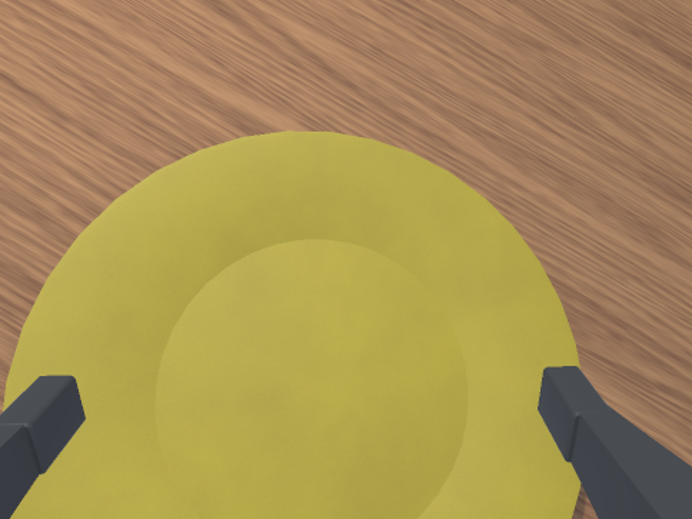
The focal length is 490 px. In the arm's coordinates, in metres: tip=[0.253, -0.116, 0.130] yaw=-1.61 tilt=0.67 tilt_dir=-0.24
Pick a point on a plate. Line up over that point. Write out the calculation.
Plate: pixel (300, 353)
Going straight down, the gripper lands at: (296, 397)
Gap right in the image ≈ 0.002 m
Gap up in the image ≈ 0.018 m
Image right, in the arm's axes = (cos(yaw), sin(yaw)) = (cos(-1.61), sin(-1.61)) = (-0.039, -0.999)
Image up, in the arm's axes = (-sin(yaw), cos(yaw)) = (0.999, -0.039)
Move = gap right · image right + gap up · image up = 0.002 · (-0.039, -0.999) + 0.018 · (0.999, -0.039) = (0.018, -0.003) m
Target = tip + move = (0.253, -0.116) + (0.018, -0.003) = (0.271, -0.119) m
Length of the move = √(0.018² + (-0.003)²) = 0.018 m
Lined up before moving (within 0.02 m)? 0.018 < 0.02, so yes
